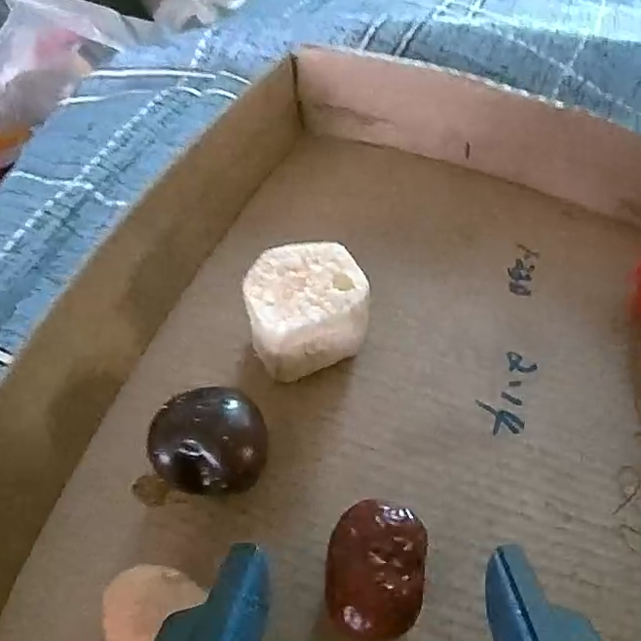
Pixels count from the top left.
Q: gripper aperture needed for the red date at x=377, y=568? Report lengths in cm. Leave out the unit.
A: 2.1
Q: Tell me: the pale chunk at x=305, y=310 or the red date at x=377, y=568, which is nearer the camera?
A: red date
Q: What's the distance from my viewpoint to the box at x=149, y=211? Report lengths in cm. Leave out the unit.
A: 15.0
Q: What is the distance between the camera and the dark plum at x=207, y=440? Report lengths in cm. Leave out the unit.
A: 12.8
